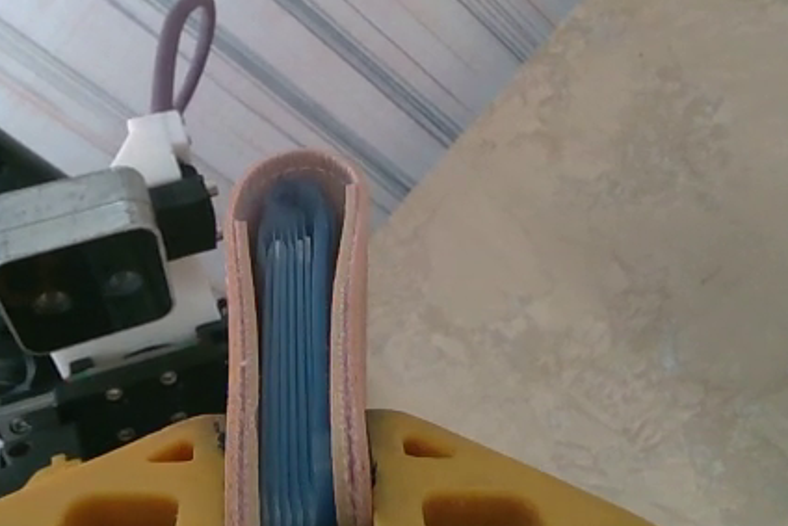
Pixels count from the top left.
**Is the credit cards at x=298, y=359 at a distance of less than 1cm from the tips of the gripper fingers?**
No

